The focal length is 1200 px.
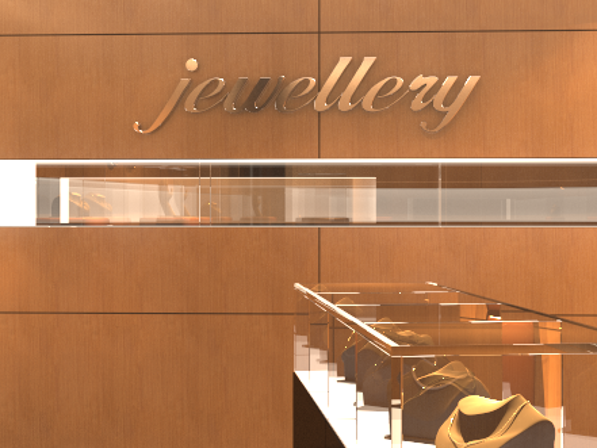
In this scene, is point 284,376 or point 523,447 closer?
point 523,447

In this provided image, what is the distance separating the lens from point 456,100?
6957mm

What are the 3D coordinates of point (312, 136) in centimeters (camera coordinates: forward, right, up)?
(710, 8, 52)

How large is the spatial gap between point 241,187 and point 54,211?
1137 mm

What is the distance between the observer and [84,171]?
724 cm

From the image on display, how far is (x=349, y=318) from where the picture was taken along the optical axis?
11.0ft

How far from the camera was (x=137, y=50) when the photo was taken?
7.20 metres

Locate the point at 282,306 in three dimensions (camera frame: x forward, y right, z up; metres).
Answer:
(7.12, -0.09, -0.49)

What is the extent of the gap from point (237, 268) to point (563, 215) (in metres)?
1.95

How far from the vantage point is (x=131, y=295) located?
23.7 feet

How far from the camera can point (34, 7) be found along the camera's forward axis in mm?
7252

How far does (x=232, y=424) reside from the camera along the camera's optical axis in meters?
7.15

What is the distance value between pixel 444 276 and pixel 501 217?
48 cm

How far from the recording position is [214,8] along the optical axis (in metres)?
7.15

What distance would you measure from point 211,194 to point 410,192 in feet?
3.88

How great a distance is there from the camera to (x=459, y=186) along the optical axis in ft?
23.0

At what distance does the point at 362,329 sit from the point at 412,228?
13.0 ft

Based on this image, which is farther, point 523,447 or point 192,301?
point 192,301

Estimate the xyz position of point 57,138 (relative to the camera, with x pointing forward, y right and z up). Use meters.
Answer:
(7.25, -1.44, 0.51)

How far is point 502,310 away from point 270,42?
3.82 m

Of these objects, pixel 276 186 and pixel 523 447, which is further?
pixel 276 186
